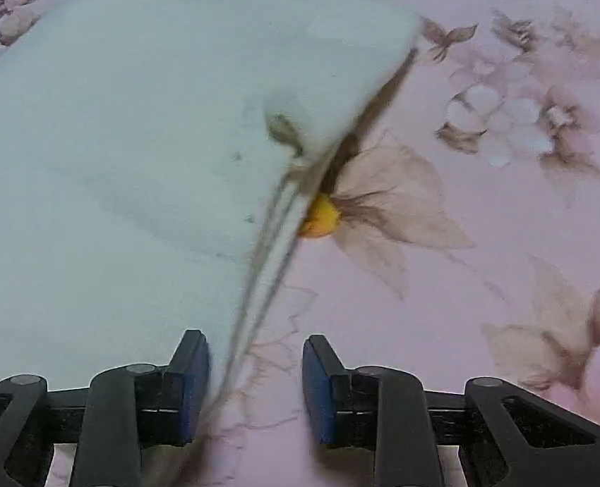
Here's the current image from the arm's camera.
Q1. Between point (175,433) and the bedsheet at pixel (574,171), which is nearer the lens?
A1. point (175,433)

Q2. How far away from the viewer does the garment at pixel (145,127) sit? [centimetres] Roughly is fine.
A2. 20

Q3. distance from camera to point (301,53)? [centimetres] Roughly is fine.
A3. 22

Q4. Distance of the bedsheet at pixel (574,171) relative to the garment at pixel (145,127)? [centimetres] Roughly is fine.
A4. 20

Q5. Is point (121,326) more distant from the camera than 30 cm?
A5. nope

